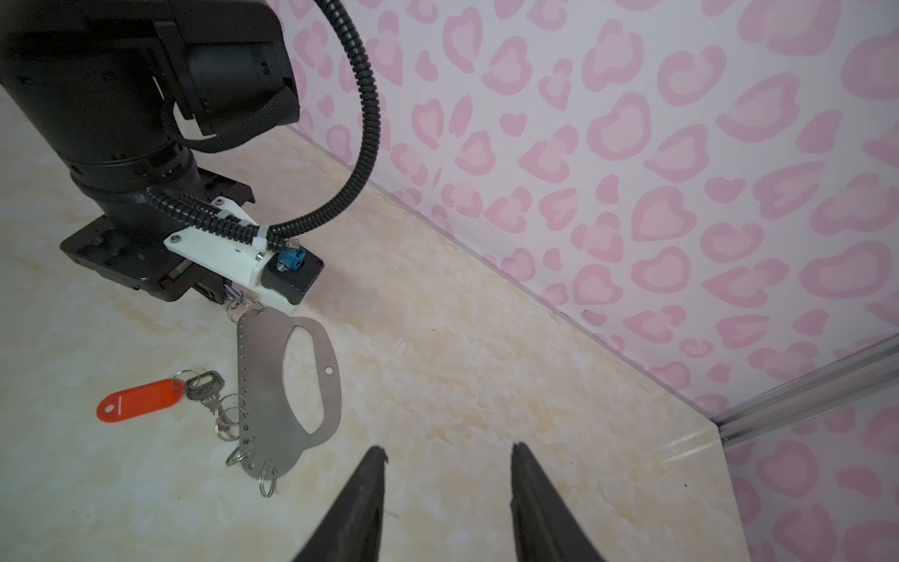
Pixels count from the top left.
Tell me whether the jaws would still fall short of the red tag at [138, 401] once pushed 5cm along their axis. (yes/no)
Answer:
Yes
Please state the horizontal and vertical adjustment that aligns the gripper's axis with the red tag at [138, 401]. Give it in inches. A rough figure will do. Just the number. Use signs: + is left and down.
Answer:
[9, 4]
